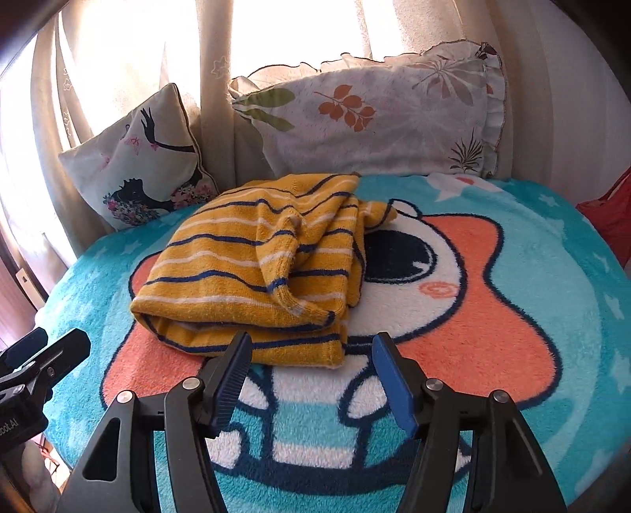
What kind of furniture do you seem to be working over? It looks like a bed, with a soft cover and pillows on it.
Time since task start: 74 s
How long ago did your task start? 74 seconds ago
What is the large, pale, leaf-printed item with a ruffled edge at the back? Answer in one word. Pillow
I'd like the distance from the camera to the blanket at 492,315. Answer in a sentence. The blanket at 492,315 sits about 162 mm away.
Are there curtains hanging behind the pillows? Yes, light-coloured curtains hang behind them.
